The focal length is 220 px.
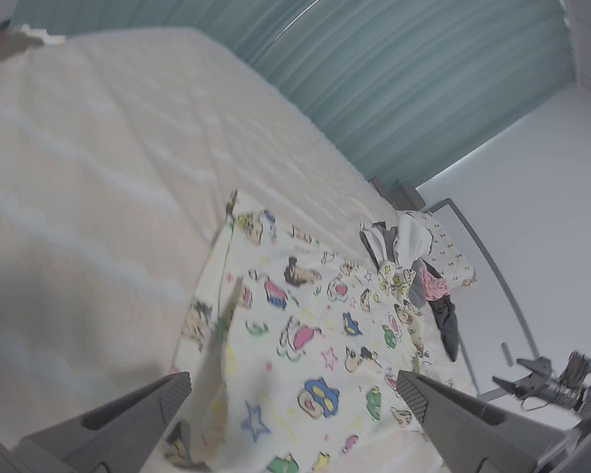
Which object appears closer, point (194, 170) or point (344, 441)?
point (344, 441)

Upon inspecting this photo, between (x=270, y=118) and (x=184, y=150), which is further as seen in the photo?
(x=270, y=118)

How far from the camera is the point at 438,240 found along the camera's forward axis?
55.87 inches

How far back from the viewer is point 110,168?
0.528ft

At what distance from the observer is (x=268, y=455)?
0.278 ft

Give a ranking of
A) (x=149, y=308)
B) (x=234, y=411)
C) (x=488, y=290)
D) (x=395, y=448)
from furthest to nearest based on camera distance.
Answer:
(x=488, y=290) → (x=395, y=448) → (x=149, y=308) → (x=234, y=411)

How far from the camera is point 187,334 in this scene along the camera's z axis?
0.437 feet

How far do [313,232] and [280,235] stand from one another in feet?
0.337

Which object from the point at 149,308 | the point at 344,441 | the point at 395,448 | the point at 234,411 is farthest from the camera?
the point at 395,448

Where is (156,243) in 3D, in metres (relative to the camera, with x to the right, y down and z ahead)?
(-0.112, 0.003, 0.160)

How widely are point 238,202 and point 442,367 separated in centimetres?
78.3

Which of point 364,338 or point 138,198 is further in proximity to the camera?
point 364,338

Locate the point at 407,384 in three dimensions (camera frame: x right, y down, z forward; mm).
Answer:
(50, 63, 76)

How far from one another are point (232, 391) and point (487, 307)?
163.2 centimetres

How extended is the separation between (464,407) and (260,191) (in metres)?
0.328

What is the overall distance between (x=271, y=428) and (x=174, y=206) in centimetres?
19.8

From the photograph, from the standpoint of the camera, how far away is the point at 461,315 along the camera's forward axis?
1166mm

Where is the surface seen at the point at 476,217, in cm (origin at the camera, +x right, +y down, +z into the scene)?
(136.1, -18.7, 138.2)

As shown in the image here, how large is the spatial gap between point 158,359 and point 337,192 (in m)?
0.623

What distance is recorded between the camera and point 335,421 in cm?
15.6

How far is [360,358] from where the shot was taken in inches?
9.40

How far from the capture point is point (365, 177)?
1789 mm

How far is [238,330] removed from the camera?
146 mm
